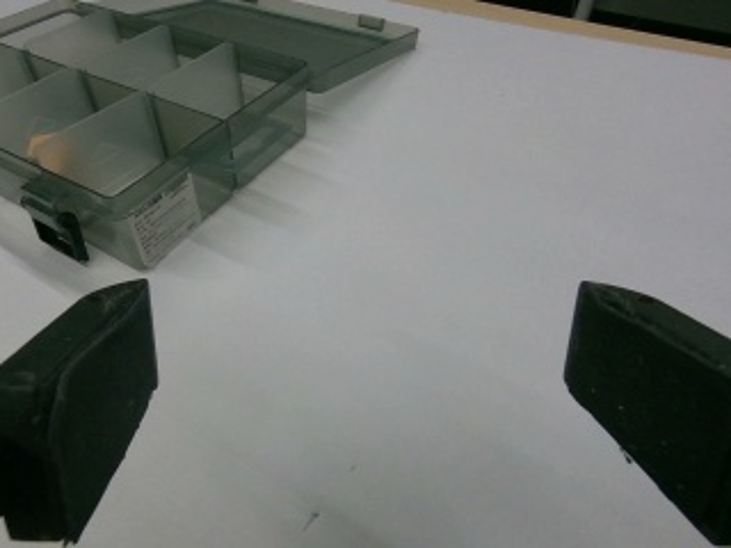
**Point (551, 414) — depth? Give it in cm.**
16.9

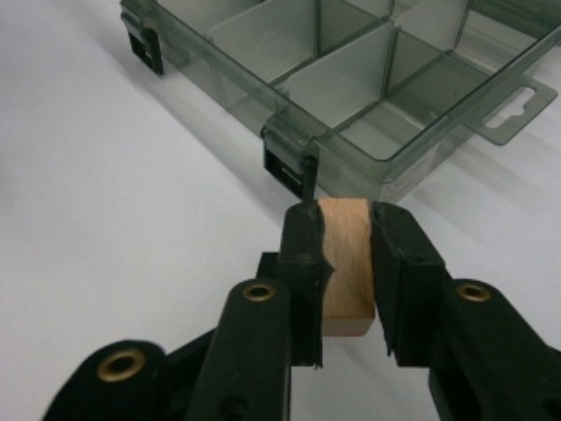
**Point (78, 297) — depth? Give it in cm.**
14.6

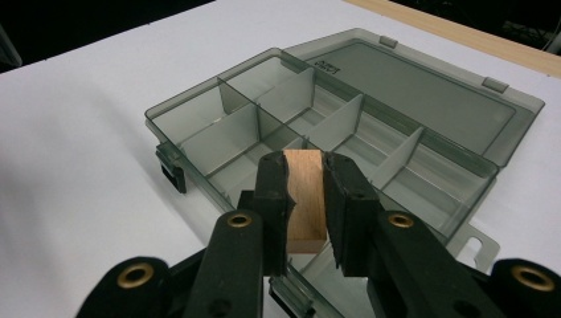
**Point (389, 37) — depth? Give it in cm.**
34.9

